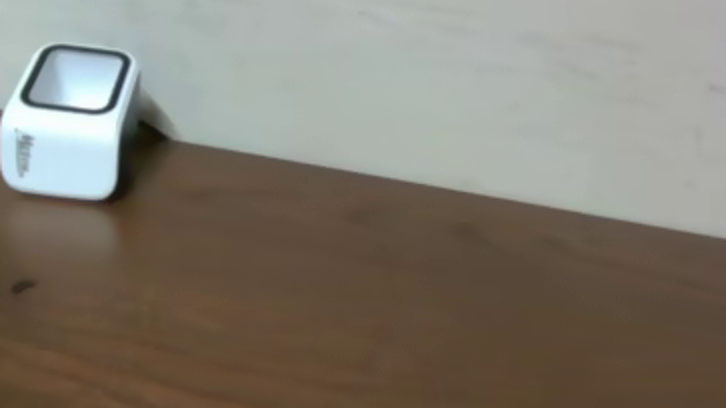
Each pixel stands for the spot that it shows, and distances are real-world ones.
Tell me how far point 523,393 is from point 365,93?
301 millimetres

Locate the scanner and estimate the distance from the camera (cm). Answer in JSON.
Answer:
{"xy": [69, 119], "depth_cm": 45.4}

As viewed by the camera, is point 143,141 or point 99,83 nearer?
point 99,83

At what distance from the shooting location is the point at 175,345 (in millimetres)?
353

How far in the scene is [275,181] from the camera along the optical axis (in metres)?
0.569

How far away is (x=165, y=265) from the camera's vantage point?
421 mm

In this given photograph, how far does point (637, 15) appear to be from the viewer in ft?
1.788

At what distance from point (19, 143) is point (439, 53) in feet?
1.111

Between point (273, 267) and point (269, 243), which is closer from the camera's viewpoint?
point (273, 267)

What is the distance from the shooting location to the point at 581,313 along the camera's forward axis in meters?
0.468

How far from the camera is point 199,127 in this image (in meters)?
0.600

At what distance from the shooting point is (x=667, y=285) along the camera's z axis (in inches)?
20.89

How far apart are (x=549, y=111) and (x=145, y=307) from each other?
0.376m

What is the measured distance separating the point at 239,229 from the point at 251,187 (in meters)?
0.076

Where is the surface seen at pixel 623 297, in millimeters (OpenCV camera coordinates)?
(191, 70, 500)

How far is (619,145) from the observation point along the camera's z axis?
58.8 centimetres

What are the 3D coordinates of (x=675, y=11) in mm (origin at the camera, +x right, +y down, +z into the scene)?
(238, -147, 544)

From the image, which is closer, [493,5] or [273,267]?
[273,267]
